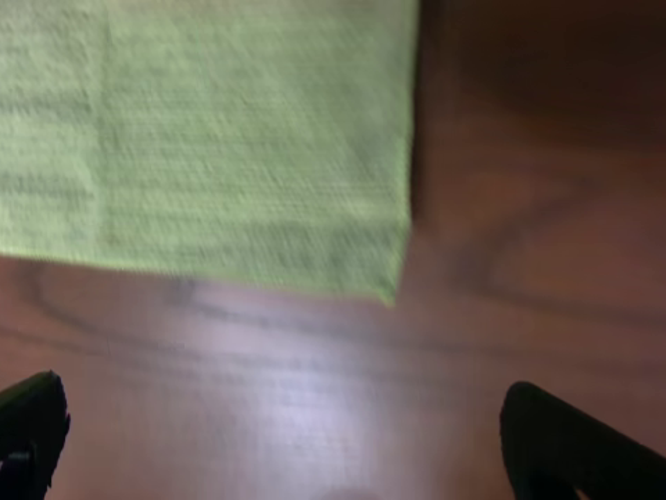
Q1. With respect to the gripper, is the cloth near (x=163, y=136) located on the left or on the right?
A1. left

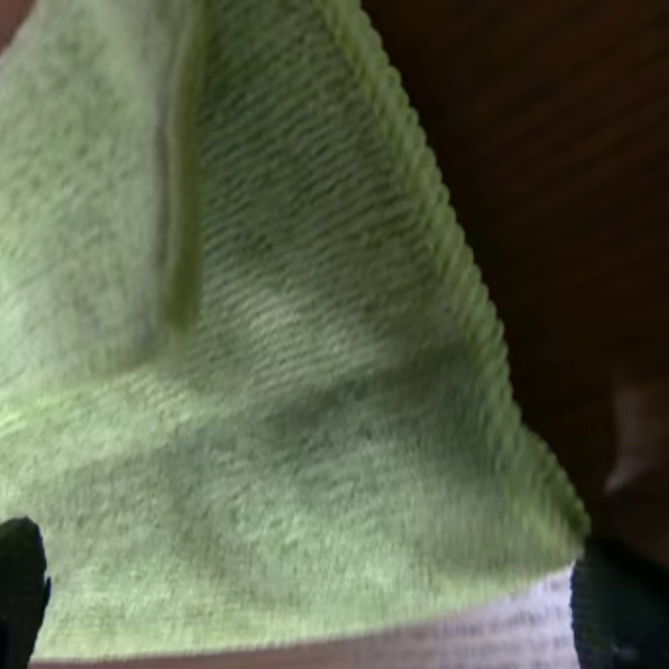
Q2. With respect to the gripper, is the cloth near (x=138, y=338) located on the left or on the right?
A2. left

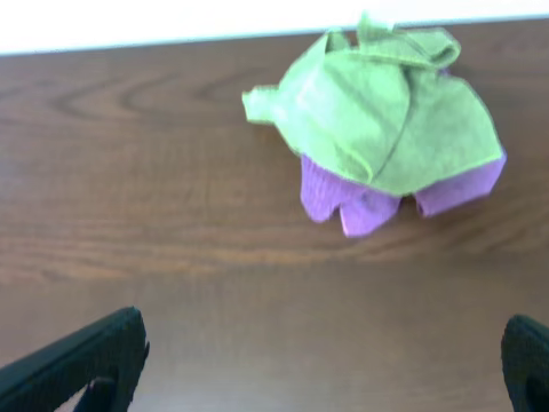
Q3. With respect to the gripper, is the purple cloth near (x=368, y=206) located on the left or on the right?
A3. right

